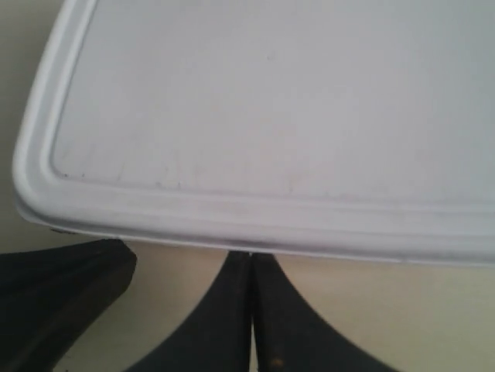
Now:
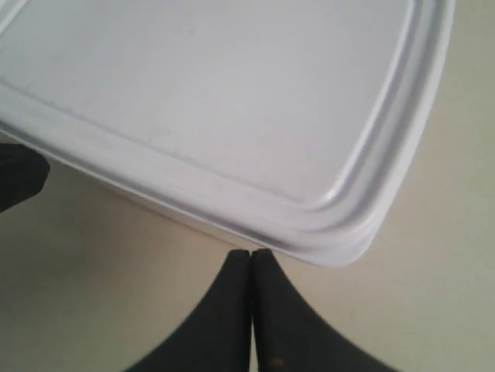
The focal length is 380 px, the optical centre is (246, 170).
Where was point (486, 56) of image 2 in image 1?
out of view
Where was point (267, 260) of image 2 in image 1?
on the gripper
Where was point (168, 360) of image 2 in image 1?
on the gripper
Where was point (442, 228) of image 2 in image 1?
out of view
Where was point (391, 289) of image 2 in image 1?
out of view
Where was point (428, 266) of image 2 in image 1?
out of view
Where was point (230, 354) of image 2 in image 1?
on the gripper
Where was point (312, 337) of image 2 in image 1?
on the gripper
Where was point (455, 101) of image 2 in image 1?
out of view
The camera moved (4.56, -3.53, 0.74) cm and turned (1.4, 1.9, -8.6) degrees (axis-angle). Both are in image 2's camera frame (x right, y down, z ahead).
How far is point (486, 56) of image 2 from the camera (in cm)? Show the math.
Same point in image 1: out of view, so can't triangulate
Estimated depth ≈ 22.6 cm
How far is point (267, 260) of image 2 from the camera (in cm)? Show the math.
Same point in image 1: it moves with the camera, so can't triangulate
Estimated depth ≈ 10.6 cm
